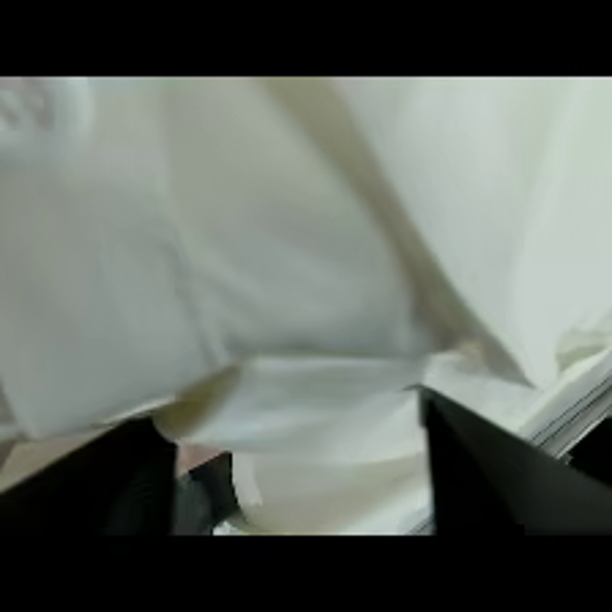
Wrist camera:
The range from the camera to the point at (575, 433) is 0.550 m.
